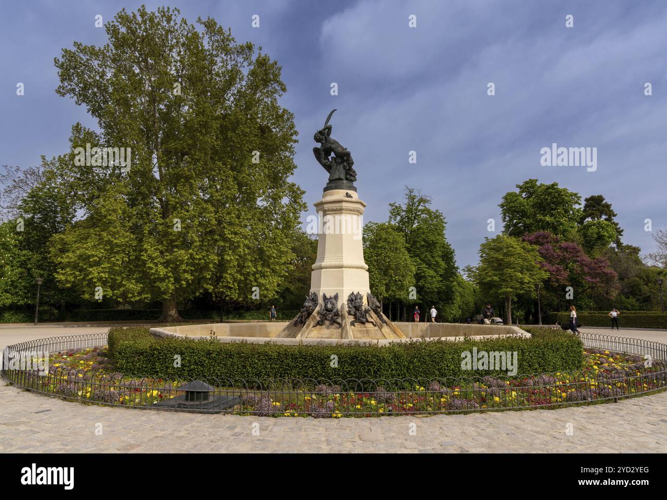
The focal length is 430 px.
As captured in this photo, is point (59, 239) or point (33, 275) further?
point (33, 275)

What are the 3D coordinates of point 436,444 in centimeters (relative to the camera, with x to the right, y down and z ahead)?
(154, 292, 647)

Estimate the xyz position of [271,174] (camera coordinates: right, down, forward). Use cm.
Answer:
(-481, -584, 3355)

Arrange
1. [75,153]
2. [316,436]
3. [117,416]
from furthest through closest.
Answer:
[75,153]
[117,416]
[316,436]

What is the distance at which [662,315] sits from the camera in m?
34.8

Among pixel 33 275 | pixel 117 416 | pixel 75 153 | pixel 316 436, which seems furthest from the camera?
pixel 33 275

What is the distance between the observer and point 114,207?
27435mm

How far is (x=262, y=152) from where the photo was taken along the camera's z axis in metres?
33.6

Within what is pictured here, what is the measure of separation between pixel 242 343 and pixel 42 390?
4.83 metres

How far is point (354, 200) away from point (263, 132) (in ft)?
69.0

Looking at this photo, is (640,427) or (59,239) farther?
(59,239)

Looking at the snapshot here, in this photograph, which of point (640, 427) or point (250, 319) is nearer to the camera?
point (640, 427)

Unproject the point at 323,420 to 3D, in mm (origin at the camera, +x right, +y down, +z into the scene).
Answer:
(-181, 3125, 7875)

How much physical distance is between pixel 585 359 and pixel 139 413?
1336cm

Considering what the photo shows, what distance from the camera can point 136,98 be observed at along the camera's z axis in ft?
97.2

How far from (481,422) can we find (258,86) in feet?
101

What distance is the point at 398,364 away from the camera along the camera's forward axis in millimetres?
9690

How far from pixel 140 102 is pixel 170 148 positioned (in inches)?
176

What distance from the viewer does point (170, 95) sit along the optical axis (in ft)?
100

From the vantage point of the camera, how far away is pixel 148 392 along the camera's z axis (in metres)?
9.94

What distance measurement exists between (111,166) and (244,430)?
29.0 meters

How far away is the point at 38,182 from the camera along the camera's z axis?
38552 millimetres

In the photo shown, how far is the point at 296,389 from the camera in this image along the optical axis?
30.6 feet
